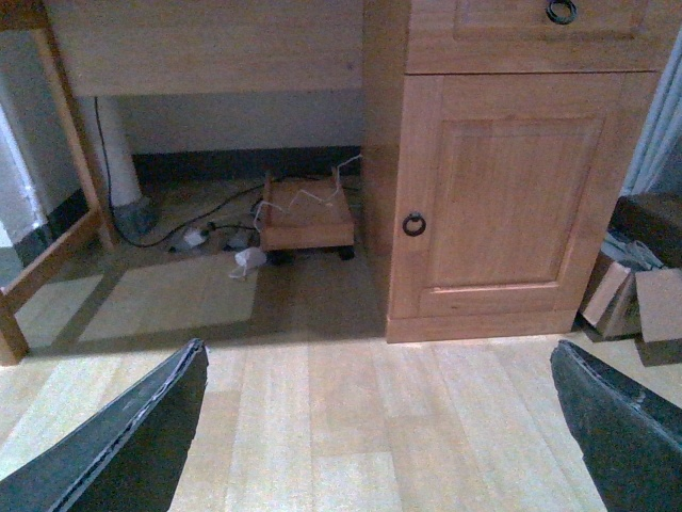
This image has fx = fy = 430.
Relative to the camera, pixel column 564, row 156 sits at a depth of 0.727 m.
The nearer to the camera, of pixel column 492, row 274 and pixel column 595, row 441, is pixel column 595, row 441.
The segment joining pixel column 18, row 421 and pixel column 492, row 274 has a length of 0.914 m.
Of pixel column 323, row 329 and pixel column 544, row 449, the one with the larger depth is pixel column 323, row 329.
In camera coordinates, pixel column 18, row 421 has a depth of 0.745 m.
